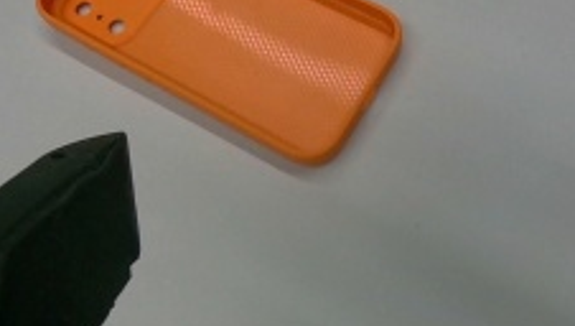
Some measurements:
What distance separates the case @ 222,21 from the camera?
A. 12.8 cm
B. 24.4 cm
B. 24.4 cm
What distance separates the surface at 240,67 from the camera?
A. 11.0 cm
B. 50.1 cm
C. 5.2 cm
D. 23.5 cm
D. 23.5 cm
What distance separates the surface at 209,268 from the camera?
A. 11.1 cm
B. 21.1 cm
B. 21.1 cm
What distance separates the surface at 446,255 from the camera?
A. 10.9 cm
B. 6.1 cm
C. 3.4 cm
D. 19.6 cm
D. 19.6 cm
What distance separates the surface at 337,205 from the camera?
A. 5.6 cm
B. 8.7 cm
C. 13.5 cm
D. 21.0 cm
D. 21.0 cm
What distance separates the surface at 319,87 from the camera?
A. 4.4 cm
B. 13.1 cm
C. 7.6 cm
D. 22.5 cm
D. 22.5 cm
